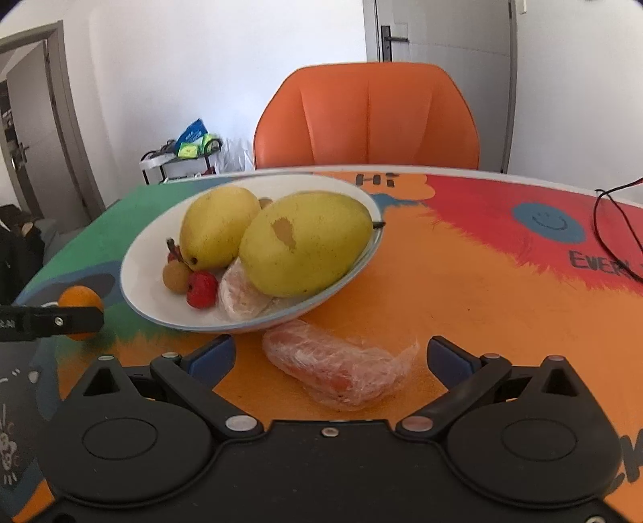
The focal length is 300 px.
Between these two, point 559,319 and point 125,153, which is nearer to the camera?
point 559,319

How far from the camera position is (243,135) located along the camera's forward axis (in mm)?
1783

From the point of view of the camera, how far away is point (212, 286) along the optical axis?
185 mm

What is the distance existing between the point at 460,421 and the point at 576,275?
0.231 m

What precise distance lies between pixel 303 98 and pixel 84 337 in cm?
61.1

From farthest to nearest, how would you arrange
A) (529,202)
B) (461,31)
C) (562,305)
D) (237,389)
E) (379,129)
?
(461,31)
(379,129)
(529,202)
(562,305)
(237,389)

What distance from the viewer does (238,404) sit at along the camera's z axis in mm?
142

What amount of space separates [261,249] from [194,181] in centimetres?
36.5

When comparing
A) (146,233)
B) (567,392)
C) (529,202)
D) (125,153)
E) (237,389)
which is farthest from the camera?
(125,153)

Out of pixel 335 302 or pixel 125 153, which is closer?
pixel 335 302

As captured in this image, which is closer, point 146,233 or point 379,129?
point 146,233

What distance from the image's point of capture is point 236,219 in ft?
0.639

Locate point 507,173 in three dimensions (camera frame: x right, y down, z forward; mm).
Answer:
(1104, -576, 1565)

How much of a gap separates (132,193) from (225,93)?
1.552 meters

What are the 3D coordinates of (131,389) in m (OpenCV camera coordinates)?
(-0.053, 0.033, 0.062)

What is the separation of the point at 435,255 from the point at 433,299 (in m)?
0.052

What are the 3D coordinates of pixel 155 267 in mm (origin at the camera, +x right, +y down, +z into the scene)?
(-141, 1, 213)

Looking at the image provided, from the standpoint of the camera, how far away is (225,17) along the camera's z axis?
4.192 feet

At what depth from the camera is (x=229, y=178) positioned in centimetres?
42.2

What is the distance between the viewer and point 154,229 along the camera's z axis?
23.4 cm

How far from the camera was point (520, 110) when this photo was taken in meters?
1.253

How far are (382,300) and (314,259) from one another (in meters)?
0.070

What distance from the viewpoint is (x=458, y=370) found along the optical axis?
9.7 cm
